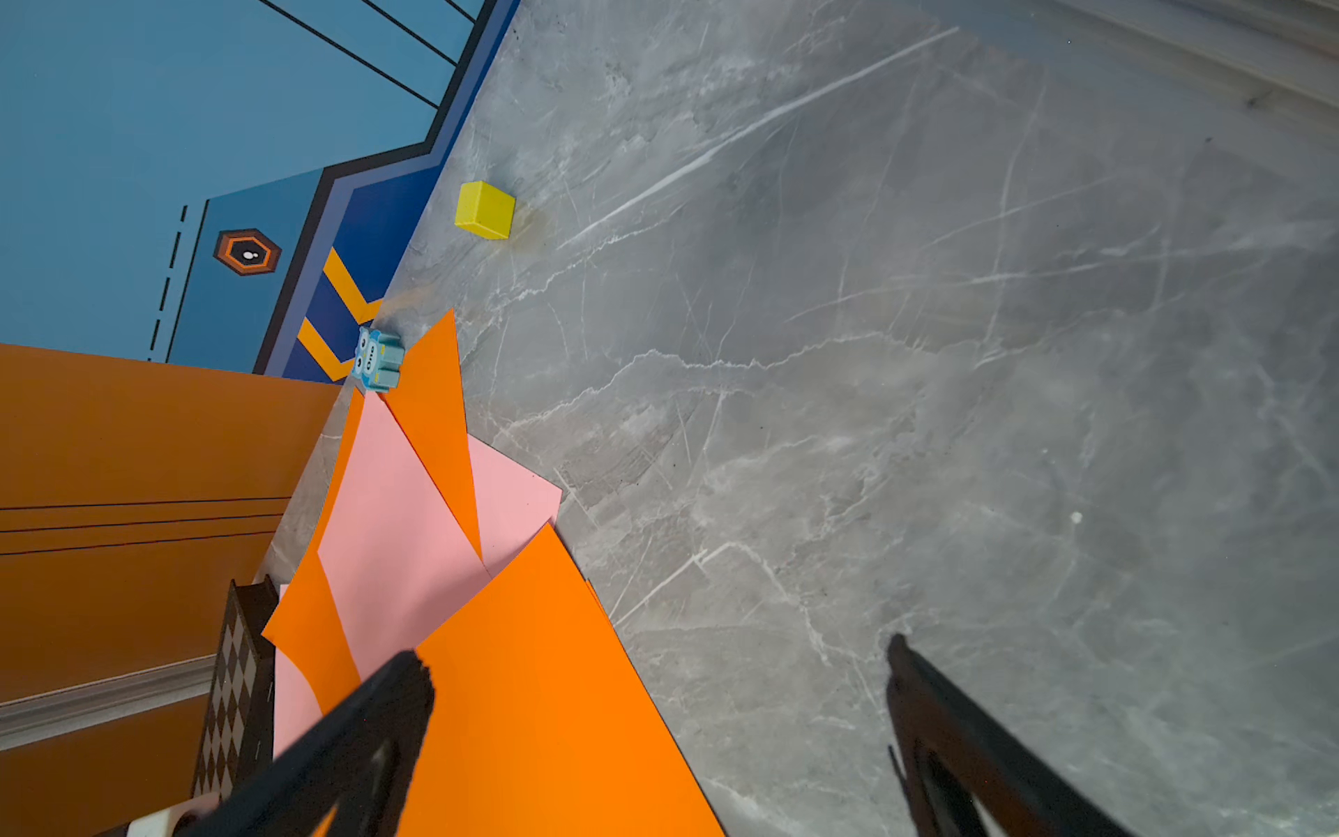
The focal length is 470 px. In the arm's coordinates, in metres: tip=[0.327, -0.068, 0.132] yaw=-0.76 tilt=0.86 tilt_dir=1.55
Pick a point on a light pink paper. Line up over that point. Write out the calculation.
Light pink paper: at (402, 565)
Spot straight below the gripper: (845, 578)
Offset right in the picture ≈ -0.385 m
Offset up in the picture ≈ -0.038 m (measured parallel to the ground, though from here the point appears above the landing spot)
Picture right, in the arm's axes = (cos(yaw), sin(yaw)) = (cos(-0.76), sin(-0.76)) = (0.725, -0.689)
Picture up, in the arm's axes = (-sin(yaw), cos(yaw)) = (0.689, 0.725)
Move = offset right × picture right + offset up × picture up = -0.385 × (0.725, -0.689) + (-0.038) × (0.689, 0.725) = (-0.305, 0.238) m
Target = tip + move = (0.327, -0.068) + (-0.305, 0.238) = (0.022, 0.170) m
Length of the move = √((-0.305)² + 0.238²) = 0.387 m
Lined up to begin with (within 0.02 m)? 0.387 ≥ 0.02, so no
